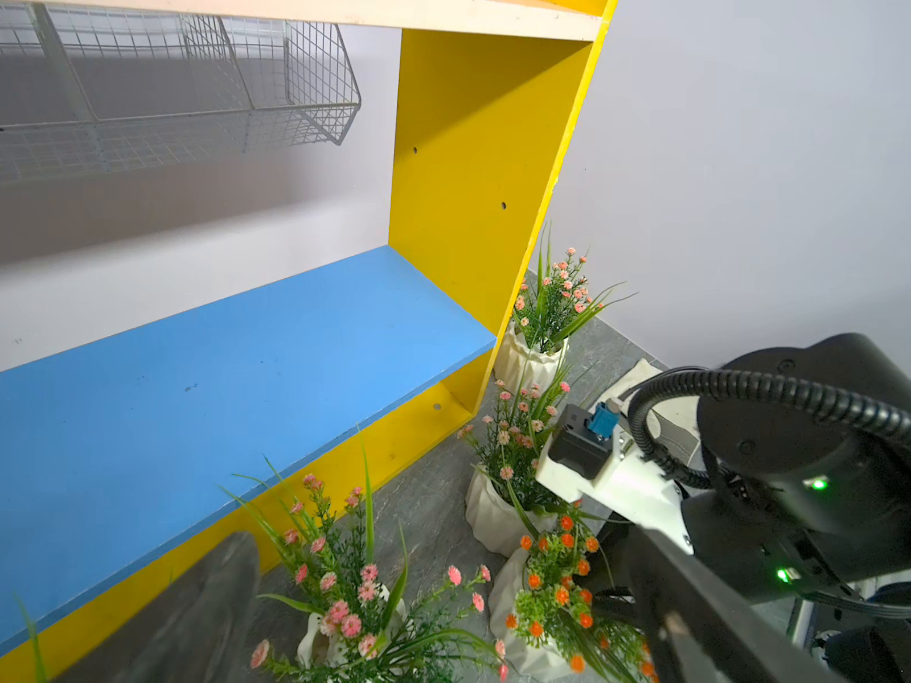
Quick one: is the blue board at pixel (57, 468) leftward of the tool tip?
yep
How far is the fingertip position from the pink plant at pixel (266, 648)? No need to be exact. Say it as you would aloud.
one hundred seventy-one millimetres
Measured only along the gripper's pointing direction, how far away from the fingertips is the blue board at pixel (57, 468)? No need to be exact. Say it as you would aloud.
one hundred thirty-three millimetres
